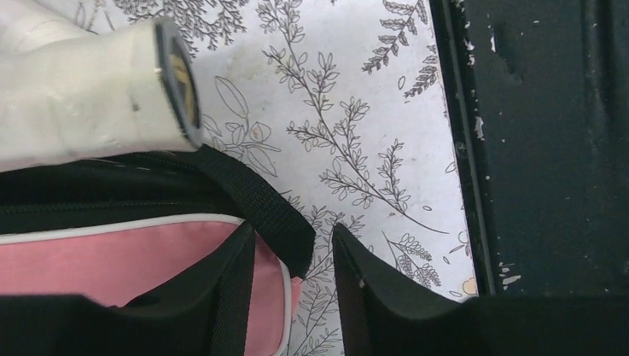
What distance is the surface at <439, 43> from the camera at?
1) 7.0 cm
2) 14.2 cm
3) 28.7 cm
2) 14.2 cm
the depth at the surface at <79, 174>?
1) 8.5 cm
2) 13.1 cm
2) 13.1 cm
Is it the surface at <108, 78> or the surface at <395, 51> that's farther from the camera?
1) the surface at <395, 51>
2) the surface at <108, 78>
1) the surface at <395, 51>
